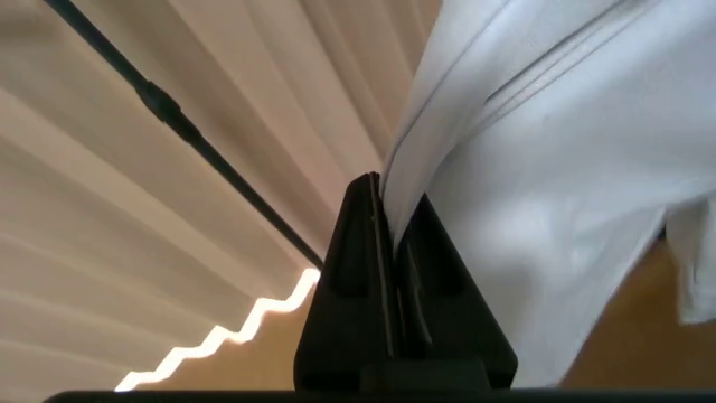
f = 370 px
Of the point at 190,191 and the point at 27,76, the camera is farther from the point at 190,191.
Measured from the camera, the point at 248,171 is 81.2 cm away.
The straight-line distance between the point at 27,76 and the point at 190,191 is 33.3 cm.
